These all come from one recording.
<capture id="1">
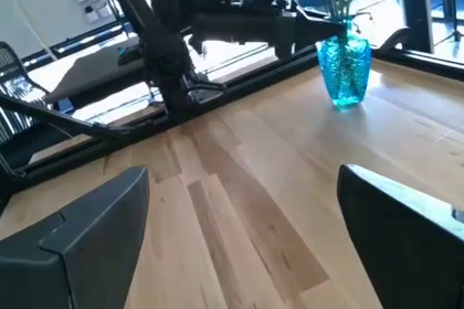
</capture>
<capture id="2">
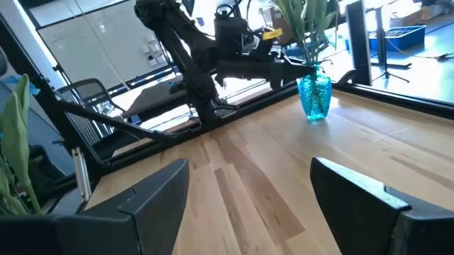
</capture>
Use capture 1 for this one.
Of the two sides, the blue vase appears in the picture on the right.
